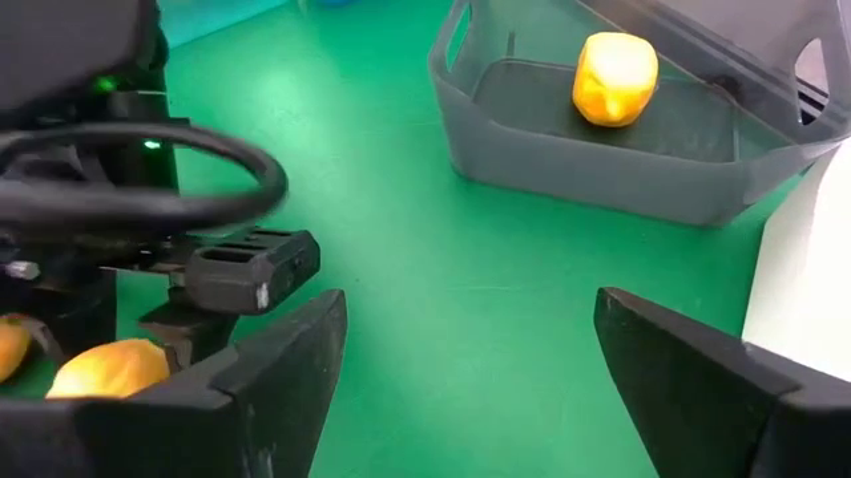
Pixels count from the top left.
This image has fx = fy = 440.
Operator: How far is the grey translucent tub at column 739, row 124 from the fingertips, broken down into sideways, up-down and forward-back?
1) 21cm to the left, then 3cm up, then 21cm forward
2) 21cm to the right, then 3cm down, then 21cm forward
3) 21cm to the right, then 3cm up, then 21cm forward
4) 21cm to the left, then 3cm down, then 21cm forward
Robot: 3
